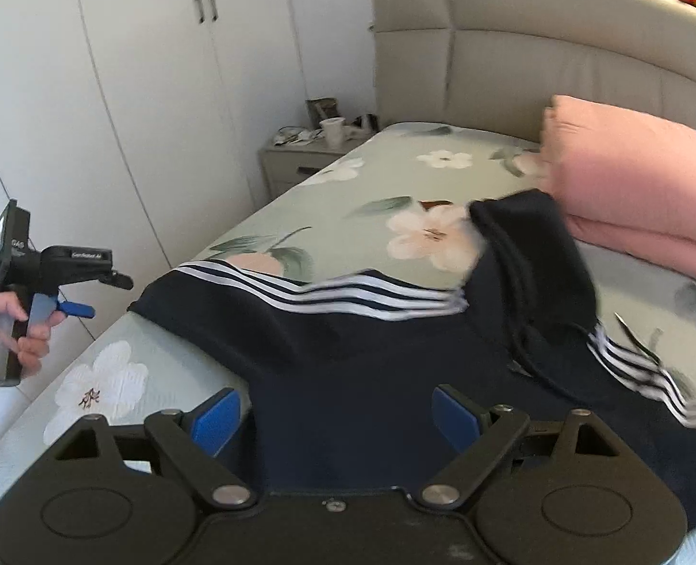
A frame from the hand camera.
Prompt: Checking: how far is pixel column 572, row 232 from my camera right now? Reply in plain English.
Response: 21.7 in or so.

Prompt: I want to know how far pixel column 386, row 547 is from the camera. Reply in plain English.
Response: Approximately 1.7 in.

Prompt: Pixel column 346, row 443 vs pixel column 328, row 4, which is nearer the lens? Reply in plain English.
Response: Pixel column 346, row 443 is closer.

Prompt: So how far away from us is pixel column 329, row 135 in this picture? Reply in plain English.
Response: 49.0 in, roughly.

